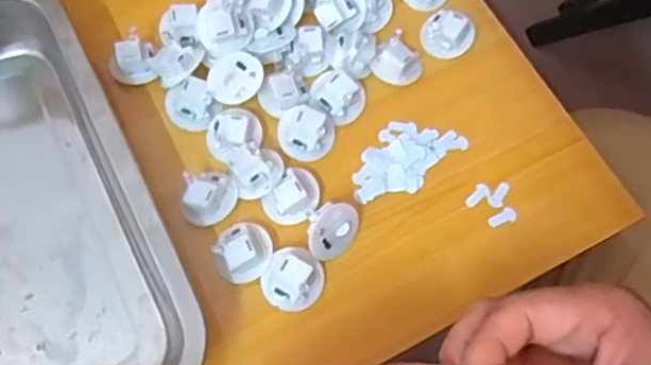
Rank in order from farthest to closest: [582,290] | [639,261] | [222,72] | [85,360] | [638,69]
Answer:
[638,69], [639,261], [222,72], [85,360], [582,290]

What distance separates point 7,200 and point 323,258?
18.1cm

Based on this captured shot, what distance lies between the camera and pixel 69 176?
0.378m

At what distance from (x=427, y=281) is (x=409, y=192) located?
0.051 metres

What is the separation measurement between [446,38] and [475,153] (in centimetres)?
7.2

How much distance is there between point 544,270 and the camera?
36.2 centimetres

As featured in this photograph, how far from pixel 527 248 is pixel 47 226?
10.44 inches

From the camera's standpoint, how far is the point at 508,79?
0.408 metres

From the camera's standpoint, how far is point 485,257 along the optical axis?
0.365 metres

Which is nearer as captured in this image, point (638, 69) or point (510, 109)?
point (510, 109)

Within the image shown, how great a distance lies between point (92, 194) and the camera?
0.374m

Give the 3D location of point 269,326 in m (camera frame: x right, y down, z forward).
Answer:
(-0.029, 0.075, 0.349)

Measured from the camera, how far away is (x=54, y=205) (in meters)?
0.372

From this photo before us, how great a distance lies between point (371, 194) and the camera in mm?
377

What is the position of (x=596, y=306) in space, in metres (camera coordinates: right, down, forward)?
(0.111, 0.051, 0.276)

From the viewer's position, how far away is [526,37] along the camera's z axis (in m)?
1.020

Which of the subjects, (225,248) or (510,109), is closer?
(225,248)

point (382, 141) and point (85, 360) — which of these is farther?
point (382, 141)

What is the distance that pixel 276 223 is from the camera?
371 millimetres

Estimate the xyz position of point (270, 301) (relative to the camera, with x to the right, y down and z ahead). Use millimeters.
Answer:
(-29, 63, 351)

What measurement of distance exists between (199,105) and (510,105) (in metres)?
0.186

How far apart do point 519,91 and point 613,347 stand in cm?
18.1

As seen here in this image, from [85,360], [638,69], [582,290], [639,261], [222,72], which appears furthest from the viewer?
[638,69]
